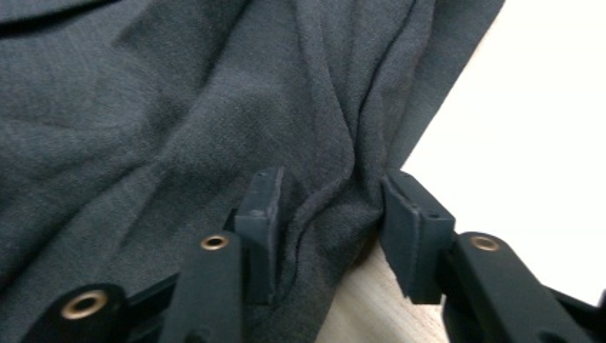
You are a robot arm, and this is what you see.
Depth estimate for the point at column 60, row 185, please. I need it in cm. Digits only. 11.6
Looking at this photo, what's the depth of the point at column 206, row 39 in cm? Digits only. 14.0
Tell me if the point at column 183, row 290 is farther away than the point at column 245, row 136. no
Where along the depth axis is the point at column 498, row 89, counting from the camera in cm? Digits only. 13.1
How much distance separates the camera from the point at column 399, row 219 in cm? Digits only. 8.4
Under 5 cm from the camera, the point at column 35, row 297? no
